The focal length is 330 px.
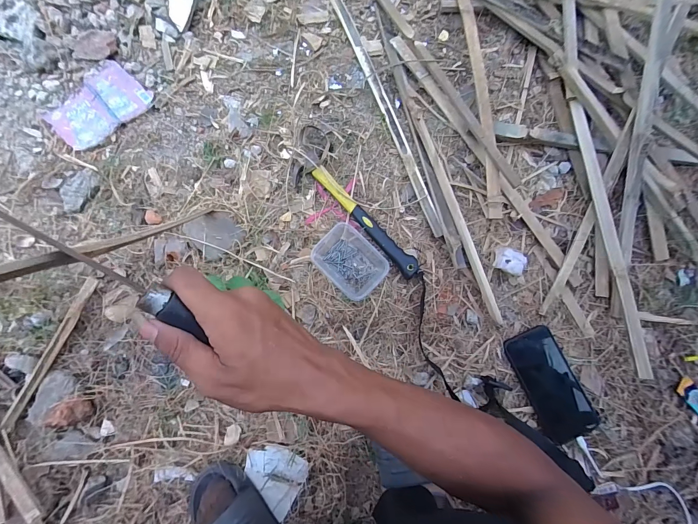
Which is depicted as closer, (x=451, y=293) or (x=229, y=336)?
(x=229, y=336)

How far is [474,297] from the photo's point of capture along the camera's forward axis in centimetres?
54.1

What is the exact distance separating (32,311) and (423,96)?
2.365 feet

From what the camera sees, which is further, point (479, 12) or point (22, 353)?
point (479, 12)

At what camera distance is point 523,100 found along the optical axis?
0.575 metres

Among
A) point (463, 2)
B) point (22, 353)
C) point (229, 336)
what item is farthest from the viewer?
point (463, 2)

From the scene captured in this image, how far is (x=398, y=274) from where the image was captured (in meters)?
0.533

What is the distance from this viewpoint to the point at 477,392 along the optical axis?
534 millimetres

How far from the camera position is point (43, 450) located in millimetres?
493

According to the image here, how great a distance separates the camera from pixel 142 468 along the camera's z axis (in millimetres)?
507

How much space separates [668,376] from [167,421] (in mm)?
804

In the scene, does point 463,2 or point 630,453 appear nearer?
point 630,453

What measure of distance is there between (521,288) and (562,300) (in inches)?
2.68

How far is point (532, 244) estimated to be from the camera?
55.4cm

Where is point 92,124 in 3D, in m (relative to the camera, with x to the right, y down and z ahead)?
(-0.432, -0.232, 0.550)

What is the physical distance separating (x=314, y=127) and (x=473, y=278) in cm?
36.7

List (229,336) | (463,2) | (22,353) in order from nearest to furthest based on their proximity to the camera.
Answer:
(229,336)
(22,353)
(463,2)

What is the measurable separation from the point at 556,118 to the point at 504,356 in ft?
1.383

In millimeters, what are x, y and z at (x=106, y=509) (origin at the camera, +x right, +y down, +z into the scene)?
(-375, 384, 506)

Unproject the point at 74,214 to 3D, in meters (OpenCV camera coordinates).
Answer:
(-0.449, -0.078, 0.534)

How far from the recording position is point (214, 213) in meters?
0.530

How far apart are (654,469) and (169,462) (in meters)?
0.778

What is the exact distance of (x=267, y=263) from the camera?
52.8cm
